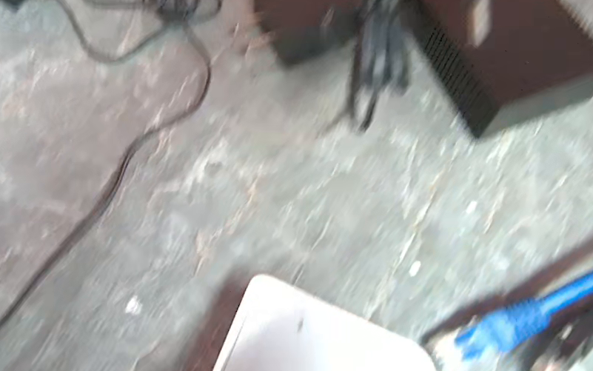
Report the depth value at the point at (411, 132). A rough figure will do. Its depth is about 24 cm.
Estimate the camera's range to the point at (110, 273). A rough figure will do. It's roughly 20 cm from the lens.
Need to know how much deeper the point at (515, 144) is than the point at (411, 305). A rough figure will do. Around 3 cm, I think.
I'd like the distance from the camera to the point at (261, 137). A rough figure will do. 23 cm from the camera.
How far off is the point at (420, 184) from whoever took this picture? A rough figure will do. It's roughly 23 cm from the lens.
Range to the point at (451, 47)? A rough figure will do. 23 cm or so.
